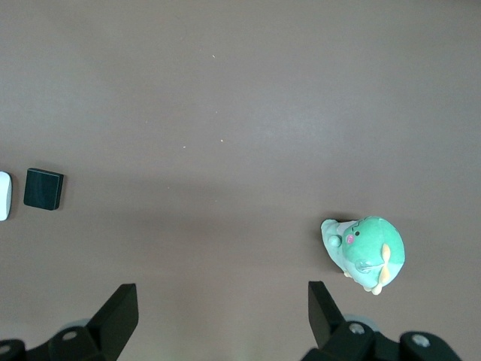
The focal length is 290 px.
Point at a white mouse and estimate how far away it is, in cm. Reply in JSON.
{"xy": [5, 180], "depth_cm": 64.1}
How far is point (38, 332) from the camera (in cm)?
69.8
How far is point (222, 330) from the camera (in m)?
0.689
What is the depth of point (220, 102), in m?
0.627
